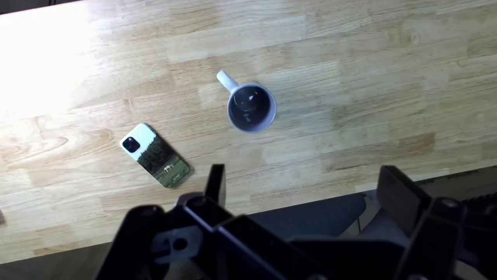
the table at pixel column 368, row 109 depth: 635 millimetres.
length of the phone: 154 millimetres.
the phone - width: 76 millimetres.
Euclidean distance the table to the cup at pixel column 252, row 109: 263 millimetres.
